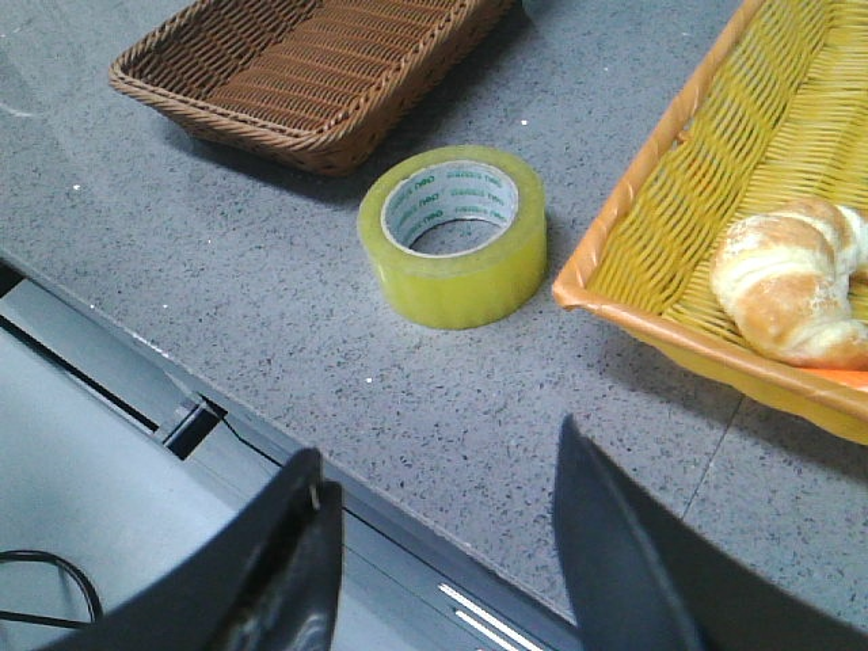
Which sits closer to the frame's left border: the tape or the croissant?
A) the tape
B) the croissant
A

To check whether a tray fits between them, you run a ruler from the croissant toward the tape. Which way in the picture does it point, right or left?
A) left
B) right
A

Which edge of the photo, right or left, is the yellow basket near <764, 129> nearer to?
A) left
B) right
B

